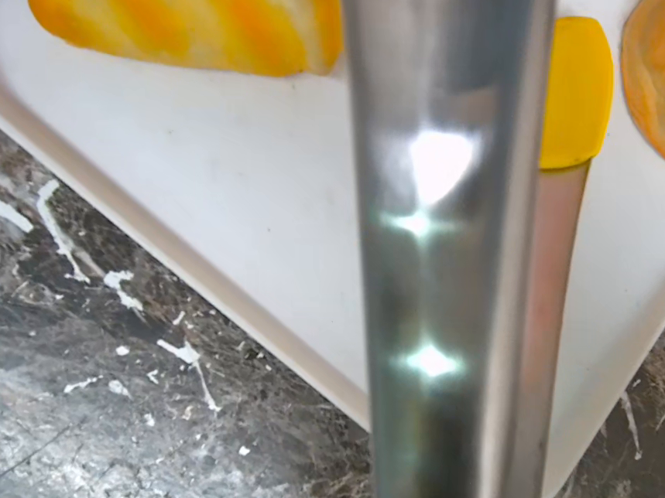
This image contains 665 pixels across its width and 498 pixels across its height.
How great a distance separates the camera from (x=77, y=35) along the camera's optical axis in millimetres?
182

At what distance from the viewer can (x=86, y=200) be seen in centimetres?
19.0

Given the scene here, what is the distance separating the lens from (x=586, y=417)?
8.40 inches

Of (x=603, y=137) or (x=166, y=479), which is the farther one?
(x=603, y=137)

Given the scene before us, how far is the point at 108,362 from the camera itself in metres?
0.195

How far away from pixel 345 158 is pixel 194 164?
0.054m

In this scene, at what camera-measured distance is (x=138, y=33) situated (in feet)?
0.581

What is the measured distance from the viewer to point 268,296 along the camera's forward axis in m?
0.201

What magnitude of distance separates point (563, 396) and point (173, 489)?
0.533 feet

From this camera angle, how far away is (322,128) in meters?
0.208

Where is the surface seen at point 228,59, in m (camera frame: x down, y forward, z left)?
(-0.055, 0.182, 0.030)

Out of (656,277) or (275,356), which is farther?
(656,277)

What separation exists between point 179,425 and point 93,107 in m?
0.105

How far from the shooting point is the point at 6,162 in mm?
195

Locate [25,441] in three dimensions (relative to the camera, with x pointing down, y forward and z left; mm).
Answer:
(61, 190, 98)

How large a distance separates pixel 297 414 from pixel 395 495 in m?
0.123

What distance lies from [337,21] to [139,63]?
7.2cm

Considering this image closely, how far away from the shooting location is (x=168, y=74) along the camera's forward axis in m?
0.202

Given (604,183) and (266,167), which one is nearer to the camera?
(266,167)

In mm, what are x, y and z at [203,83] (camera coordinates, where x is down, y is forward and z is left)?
(-53, 204, 42)

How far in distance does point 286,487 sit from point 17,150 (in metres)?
0.140
